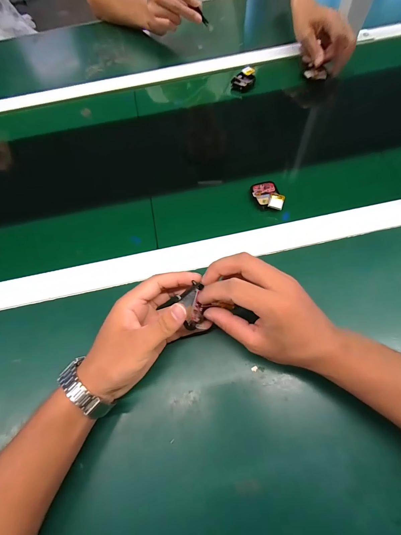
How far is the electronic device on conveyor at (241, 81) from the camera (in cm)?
52.3
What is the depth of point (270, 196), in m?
0.382
